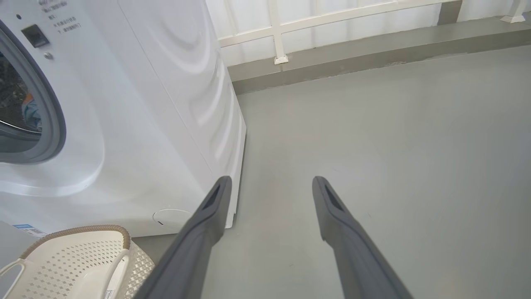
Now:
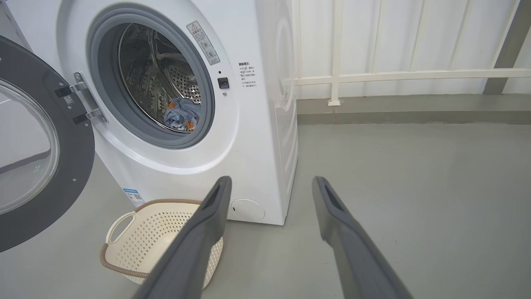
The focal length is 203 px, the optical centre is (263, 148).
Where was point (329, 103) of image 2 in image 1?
[275, 60]
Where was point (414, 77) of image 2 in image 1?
[365, 13]
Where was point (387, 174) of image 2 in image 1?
[349, 132]
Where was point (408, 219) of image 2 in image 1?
[381, 184]
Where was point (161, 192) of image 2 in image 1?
[58, 220]
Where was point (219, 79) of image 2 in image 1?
[25, 32]
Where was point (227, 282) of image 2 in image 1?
out of view
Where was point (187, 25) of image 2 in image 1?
out of view
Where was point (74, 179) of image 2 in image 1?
out of view
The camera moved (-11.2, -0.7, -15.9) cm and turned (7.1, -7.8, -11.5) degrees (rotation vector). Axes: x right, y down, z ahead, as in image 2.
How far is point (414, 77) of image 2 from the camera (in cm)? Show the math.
Same point in image 1: (365, 13)
Lens distortion: small
Without the rotation = (365, 13) rotated by (-7.1, 7.8, 11.5) degrees = (418, 62)
Shift in y = 62 - 77 = -15 px
Pixels from centre = 62 - 148 = -86 px
Depth = (focal length * move down - pixels from centre * move ahead) / shift = (203 * (-0.7) - (-86) * (-15.9)) / (-15) = (-142.1 - 1367.4) / (-15) = -1509.5 / (-15) = 100.6 cm
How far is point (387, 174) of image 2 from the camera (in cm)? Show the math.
Same point in image 1: (349, 132)
Lens distortion: small
Without the rotation = (349, 132) rotated by (-7.1, 7.8, 11.5) degrees = (383, 179)
Shift in y = 179 - 174 = 5 px, too small to triangulate
Depth by eye: about 75.4 cm
